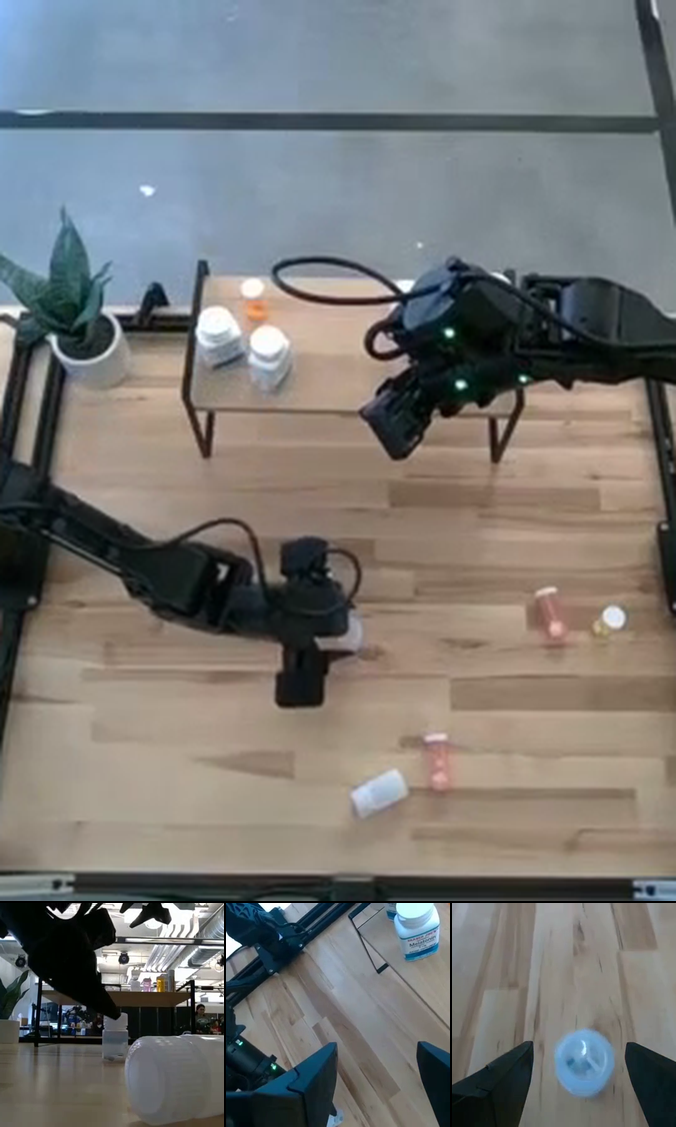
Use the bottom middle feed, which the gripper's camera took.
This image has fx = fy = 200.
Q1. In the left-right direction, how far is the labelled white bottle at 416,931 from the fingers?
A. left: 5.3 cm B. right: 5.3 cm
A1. B

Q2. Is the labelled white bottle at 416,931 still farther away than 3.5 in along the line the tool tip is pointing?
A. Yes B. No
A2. A

